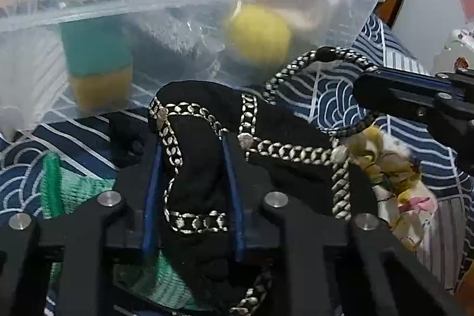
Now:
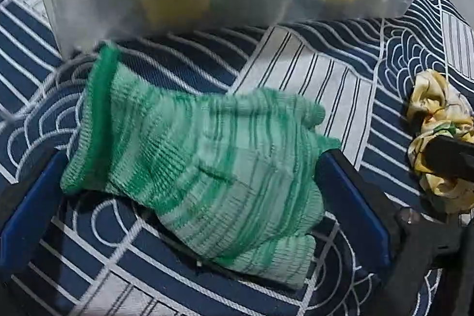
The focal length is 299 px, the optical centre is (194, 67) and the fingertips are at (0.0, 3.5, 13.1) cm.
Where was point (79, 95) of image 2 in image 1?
[22, 178]
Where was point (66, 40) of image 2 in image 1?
[6, 126]
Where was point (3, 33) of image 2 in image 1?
out of view
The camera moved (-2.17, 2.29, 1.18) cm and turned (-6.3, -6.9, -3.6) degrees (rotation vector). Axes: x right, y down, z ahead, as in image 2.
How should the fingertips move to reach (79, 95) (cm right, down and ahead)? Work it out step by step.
Same point in image 1: (22, 178)
Lens distortion: too large to triangulate
Estimated depth ≈ 12.6 cm
Right of the camera ≈ -5.1 cm
Down from the camera ≈ 1.2 cm
From the fingertips = (right, down, depth) − fingertips = (-5.1, 1.2, 12.6) − (0.0, 3.5, 13.1) = (-5.1, -2.3, -0.5) cm
Would closing now pinch that exact spot? no
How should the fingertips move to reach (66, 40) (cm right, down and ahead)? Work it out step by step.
Same point in image 1: (6, 126)
Lens distortion: too large to triangulate
Estimated depth ≈ 13.4 cm
Right of the camera ≈ -6.2 cm
Down from the camera ≈ -1.3 cm
From the fingertips = (right, down, depth) − fingertips = (-6.2, -1.3, 13.4) − (0.0, 3.5, 13.1) = (-6.2, -4.8, 0.3) cm
Would closing now pinch that exact spot? no
